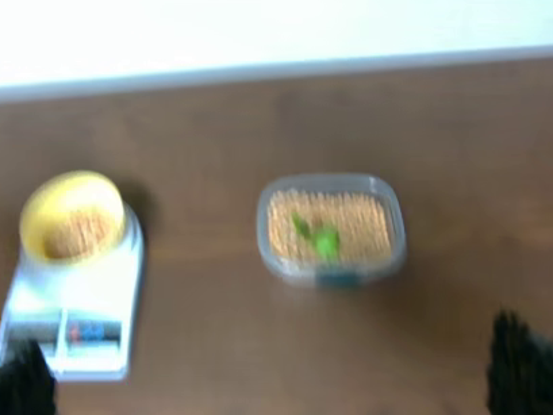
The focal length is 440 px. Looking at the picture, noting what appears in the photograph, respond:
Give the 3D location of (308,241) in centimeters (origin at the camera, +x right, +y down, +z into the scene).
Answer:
(3.6, 3.8, 50.1)

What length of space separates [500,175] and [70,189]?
0.56 metres

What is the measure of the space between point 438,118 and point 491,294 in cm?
27.5

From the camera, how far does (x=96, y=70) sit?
0.72 meters

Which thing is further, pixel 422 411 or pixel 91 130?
pixel 91 130

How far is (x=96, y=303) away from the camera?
0.50 metres

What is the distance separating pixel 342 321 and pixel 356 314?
1.8 centimetres

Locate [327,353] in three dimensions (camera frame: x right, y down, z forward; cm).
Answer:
(5.6, 16.1, 48.2)

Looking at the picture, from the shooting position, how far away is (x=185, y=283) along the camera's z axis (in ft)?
1.75

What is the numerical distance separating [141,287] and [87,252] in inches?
3.05

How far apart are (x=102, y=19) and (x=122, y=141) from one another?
18.1cm

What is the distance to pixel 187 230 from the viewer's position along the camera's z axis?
1.888 ft

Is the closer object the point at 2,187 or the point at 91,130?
the point at 2,187

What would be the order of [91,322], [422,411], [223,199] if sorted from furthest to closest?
[223,199] → [91,322] → [422,411]

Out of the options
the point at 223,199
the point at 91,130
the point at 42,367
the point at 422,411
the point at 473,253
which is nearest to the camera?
the point at 42,367

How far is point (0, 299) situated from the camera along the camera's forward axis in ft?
1.74

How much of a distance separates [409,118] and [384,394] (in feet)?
1.30

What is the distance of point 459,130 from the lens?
64.7cm

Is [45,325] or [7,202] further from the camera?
[7,202]

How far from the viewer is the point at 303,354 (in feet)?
1.58

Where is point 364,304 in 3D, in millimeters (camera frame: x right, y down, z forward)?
(101, 113, 510)

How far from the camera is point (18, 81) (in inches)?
28.74

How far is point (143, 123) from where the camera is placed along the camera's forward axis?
68.4cm
